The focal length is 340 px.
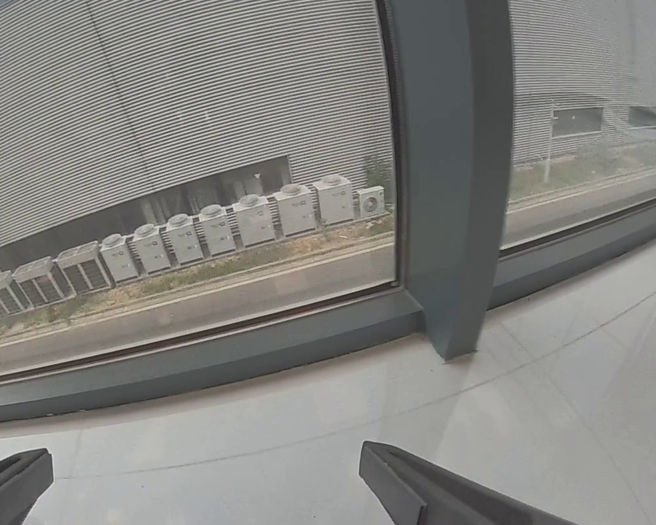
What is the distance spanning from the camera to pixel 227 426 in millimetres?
459

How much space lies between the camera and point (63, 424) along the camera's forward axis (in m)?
0.434

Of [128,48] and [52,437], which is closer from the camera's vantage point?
[128,48]

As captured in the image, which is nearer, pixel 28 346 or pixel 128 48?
pixel 128 48

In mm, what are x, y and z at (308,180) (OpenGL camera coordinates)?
(-25, 121, -505)

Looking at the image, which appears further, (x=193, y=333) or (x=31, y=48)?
(x=193, y=333)

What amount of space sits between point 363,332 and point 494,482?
0.291 m

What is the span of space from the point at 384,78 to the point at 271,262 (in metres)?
0.324

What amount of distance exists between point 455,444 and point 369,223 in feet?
1.145

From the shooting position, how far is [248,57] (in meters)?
0.397

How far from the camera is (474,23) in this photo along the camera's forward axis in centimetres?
31.7

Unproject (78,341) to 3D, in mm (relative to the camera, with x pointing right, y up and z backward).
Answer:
(-442, -144, -489)

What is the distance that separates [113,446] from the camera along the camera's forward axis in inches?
16.20

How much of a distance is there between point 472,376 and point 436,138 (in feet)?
1.137

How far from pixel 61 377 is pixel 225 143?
50.8cm

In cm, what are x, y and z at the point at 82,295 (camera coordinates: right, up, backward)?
(-39.7, -5.2, -45.6)

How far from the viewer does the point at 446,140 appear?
1.382 feet

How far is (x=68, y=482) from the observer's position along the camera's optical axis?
349mm

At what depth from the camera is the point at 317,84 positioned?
444 millimetres

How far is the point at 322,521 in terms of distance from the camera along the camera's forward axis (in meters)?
0.351

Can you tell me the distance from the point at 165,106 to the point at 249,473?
0.502 m
